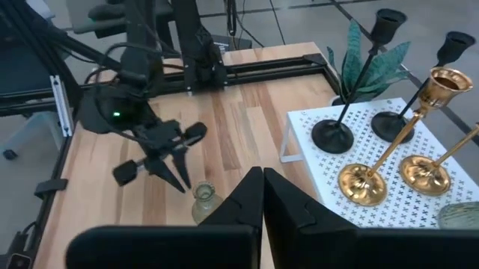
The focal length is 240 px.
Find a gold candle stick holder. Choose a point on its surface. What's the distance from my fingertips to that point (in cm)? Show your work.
Where the fingertips would meet: pixel (263, 176), depth ≈ 10.9 cm
Gold candle stick holder: pixel (361, 181), depth ≈ 34.4 cm
Ahead = object depth - fingertip depth = 34.4 - 10.9 = 23.5 cm
Right of the fingertips ≈ 16.3 cm
Down from the fingertips ≈ 4.8 cm
Straight-line distance = sqrt(ahead^2 + right^2 + down^2) = sqrt(23.5^2 + 16.3^2 + 4.8^2) = 29.0 cm
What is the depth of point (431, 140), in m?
0.401
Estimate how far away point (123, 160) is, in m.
0.567
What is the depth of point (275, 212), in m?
0.078
